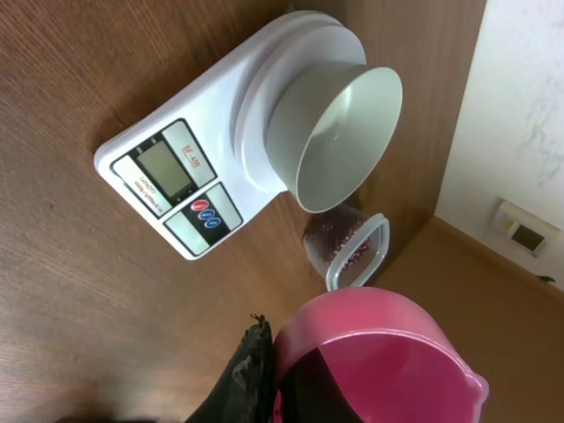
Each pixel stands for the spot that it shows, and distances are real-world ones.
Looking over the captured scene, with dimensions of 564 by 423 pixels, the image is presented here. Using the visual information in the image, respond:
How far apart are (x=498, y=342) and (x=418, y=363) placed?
0.999 metres

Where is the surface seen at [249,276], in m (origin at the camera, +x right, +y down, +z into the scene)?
(-0.041, 0.082, 0.484)

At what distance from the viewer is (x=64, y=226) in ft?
0.830

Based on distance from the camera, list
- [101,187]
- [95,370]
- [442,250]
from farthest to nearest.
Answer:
[442,250] > [95,370] > [101,187]

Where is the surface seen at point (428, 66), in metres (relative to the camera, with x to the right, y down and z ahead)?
(0.196, -0.194, 0.507)

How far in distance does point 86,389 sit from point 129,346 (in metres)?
0.057

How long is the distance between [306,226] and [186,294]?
0.615 feet

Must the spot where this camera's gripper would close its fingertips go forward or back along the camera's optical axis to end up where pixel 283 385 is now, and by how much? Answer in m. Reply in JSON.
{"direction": "back", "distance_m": 0.023}

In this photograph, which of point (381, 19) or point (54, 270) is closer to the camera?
point (54, 270)

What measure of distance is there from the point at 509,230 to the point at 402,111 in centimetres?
54.0

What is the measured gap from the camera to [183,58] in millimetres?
246

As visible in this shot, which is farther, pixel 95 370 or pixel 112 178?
pixel 95 370

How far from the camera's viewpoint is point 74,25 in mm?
192

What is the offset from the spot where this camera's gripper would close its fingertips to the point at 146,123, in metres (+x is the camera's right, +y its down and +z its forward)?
(-0.083, -0.088, 0.139)

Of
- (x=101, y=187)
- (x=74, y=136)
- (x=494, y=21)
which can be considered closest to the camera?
(x=74, y=136)

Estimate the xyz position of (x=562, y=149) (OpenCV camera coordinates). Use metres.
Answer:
(0.461, -0.101, 0.616)

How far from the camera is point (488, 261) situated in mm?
1010

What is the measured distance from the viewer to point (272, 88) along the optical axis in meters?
0.261

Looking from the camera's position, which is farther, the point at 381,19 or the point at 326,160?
the point at 381,19

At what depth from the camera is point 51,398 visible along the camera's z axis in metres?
0.344

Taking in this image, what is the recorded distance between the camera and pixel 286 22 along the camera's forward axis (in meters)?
0.262

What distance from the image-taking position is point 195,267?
38.7 centimetres

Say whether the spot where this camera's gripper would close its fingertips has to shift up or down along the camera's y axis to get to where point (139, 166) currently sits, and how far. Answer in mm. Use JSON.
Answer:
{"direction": "up", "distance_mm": 63}

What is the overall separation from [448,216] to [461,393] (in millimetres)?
1044

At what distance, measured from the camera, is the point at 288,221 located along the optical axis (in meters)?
0.472

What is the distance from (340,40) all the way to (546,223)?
0.718m

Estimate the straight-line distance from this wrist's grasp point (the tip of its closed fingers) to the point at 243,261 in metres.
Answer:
0.358
